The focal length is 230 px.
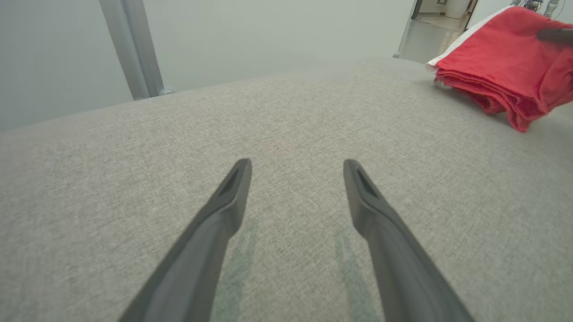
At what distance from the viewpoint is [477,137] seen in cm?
22.4

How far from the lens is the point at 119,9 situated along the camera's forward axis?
40.9 cm

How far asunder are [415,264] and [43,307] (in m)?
0.140

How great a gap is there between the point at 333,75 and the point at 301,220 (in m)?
0.267

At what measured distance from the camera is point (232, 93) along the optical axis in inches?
10.67

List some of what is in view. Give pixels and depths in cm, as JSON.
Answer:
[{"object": "grey post", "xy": [129, 43], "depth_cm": 45.1}, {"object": "garment", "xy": [508, 72], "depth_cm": 26.0}]

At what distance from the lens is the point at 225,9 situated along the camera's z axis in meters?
0.515

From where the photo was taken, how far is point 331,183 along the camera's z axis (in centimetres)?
15.4

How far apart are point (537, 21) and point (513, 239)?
32.6 centimetres

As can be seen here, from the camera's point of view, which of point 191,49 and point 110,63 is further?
point 191,49

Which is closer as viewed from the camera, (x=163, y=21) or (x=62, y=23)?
(x=62, y=23)

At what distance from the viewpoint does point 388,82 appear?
0.327 metres

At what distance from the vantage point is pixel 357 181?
0.088 m

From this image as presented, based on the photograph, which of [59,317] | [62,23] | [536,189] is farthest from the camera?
[62,23]

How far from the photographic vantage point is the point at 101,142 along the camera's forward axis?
0.176 metres

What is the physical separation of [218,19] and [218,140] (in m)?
0.467

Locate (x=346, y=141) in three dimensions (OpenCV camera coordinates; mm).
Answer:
(50, -16, 193)

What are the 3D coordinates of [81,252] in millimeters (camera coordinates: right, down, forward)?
(-97, 44, 108)
